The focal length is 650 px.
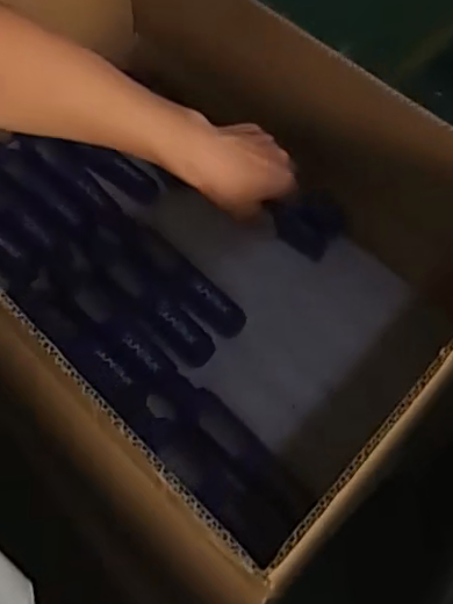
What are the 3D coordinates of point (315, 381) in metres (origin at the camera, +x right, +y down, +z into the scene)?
(0.086, 0.074, 0.642)

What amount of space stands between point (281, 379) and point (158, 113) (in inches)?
11.09

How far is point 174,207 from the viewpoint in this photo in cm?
71.0

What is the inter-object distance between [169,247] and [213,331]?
9.9cm

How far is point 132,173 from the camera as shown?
0.727 m

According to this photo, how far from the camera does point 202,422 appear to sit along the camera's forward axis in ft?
1.966

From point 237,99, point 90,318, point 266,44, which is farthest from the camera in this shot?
point 237,99

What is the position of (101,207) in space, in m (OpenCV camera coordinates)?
(-0.130, -0.101, 0.689)

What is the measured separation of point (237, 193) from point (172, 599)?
20.61 inches

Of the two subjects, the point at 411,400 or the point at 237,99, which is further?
the point at 237,99

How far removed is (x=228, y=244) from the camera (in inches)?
26.81

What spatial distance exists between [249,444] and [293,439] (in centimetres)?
5.0

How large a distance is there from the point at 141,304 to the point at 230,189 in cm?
15.7

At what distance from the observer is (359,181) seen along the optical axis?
2.148 feet

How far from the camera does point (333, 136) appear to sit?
2.048 ft

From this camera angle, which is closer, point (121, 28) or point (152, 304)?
point (152, 304)

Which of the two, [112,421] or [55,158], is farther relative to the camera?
[55,158]

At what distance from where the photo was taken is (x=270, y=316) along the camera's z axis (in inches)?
25.89

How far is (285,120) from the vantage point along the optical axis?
2.234ft

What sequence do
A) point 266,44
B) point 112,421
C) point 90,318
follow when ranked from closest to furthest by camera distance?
point 112,421 < point 266,44 < point 90,318

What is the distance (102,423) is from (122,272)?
0.306 metres

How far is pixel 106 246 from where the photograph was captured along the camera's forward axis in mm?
681

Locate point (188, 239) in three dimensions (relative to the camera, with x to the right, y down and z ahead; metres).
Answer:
(-0.038, -0.066, 0.678)
